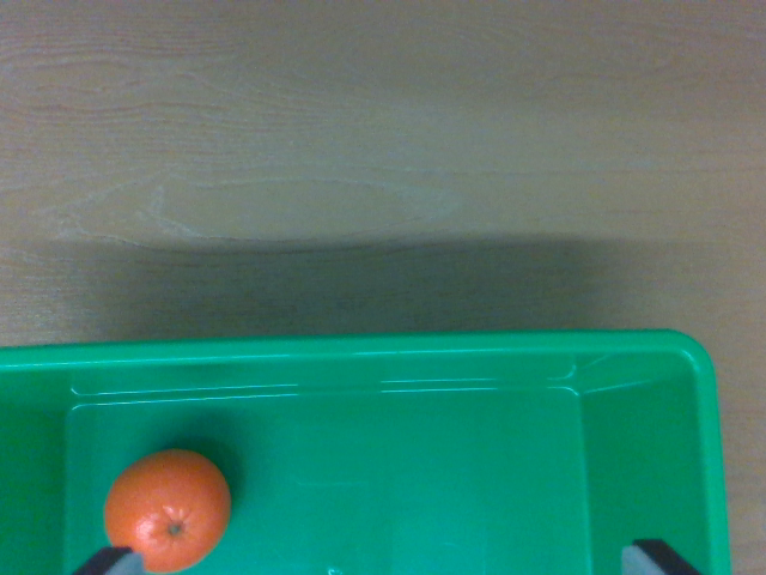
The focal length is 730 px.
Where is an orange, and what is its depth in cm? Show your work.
Position in the image: (169, 503)
Opposite edges: (122, 473), (216, 544)
Span in pixels = sqrt((216 - 122)^2 + (544 - 473)^2) = 118 px
True span: about 6.9 cm
Depth = focal length * true span / span in pixels = 730 * 6.9 / 118 = 42.7 cm
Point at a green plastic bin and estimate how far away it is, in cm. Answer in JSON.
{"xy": [487, 454], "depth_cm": 49.9}
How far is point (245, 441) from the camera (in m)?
0.489
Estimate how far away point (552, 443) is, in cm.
50.3
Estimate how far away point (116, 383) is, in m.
0.446
